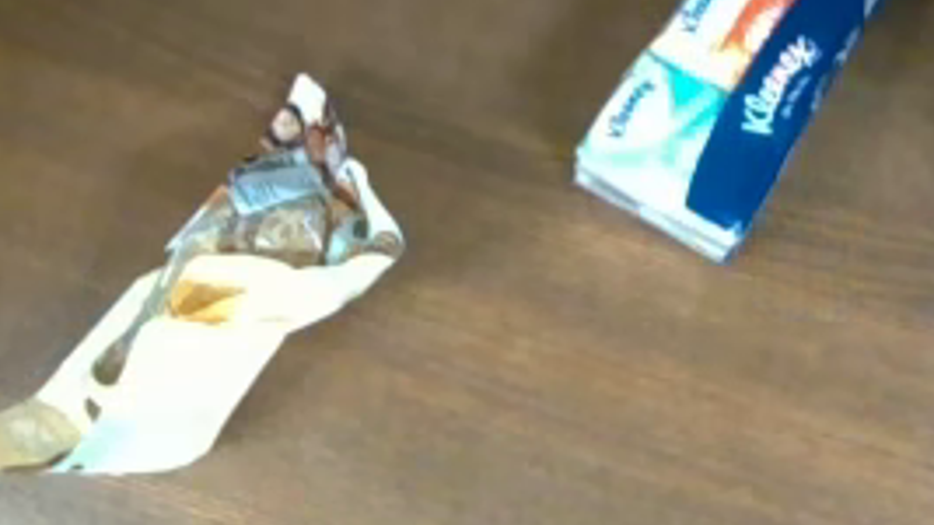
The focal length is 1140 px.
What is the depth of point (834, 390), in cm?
47.1
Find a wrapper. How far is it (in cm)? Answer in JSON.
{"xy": [288, 243], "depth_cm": 45.1}
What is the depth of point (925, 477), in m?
0.46
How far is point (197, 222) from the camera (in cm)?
47.3
